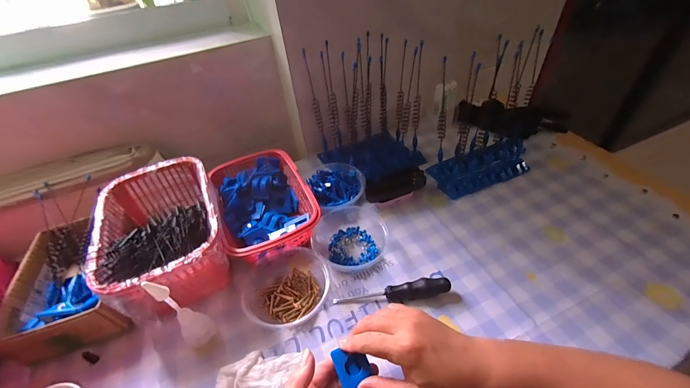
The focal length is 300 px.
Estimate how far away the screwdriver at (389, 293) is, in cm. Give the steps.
Opposite edges: (333, 303), (445, 277)
Physical size parallel to the image plane ≈ 15.8 cm
Size in the image = sqrt((445 - 333)^2 + (303 - 277)^2) = 115 px
Depth = focal length * physical size / size in the image = 300 * 15.8 / 115 = 41.2 cm
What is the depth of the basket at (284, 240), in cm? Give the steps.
Opposite edges: (239, 157), (274, 254)
Physical size parallel to the image plane ≈ 17.2 cm
Size in the image = sqrt((274 - 239)^2 + (254 - 157)^2) = 103 px
Depth = focal length * physical size / size in the image = 300 * 17.2 / 103 = 50.1 cm
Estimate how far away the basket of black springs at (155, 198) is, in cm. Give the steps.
Opposite edges: (83, 270), (222, 225)
Physical size parallel to the image plane ≈ 22.0 cm
Size in the image = sqrt((222 - 83)^2 + (270 - 225)^2) = 146 px
Depth = focal length * physical size / size in the image = 300 * 22.0 / 146 = 45.2 cm
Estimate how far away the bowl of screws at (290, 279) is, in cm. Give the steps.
Opposite edges: (241, 287), (330, 287)
Physical size parallel to the image plane ≈ 12.4 cm
Size in the image = 330 - 241 = 89 px
Depth = focal length * physical size / size in the image = 300 * 12.4 / 89 = 41.8 cm
